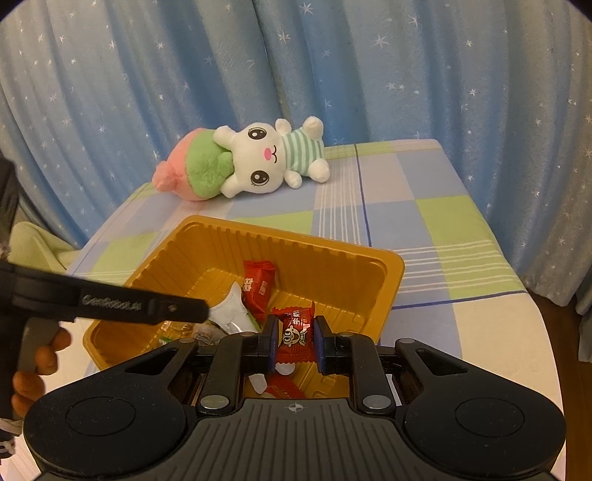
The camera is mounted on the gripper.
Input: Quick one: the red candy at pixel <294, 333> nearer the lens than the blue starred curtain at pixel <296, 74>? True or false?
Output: True.
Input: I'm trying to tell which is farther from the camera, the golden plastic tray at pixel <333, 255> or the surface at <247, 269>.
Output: The surface at <247, 269>.
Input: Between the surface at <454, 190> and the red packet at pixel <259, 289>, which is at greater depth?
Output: The surface at <454, 190>.
